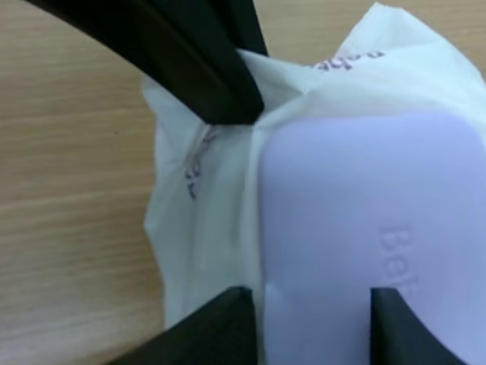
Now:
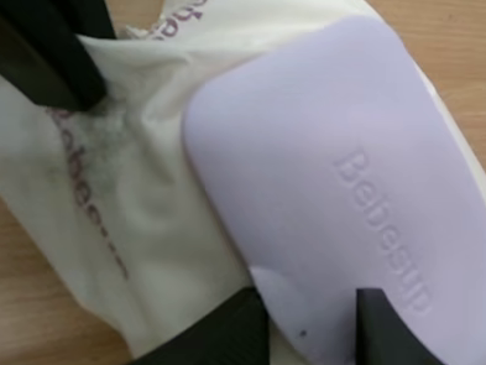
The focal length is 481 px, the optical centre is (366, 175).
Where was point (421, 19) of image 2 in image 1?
out of view
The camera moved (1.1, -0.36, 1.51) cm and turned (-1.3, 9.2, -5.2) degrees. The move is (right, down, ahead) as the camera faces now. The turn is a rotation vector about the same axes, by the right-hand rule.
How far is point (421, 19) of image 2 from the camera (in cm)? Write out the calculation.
Same point in image 1: out of view, so can't triangulate
Estimated depth ≈ 24.2 cm
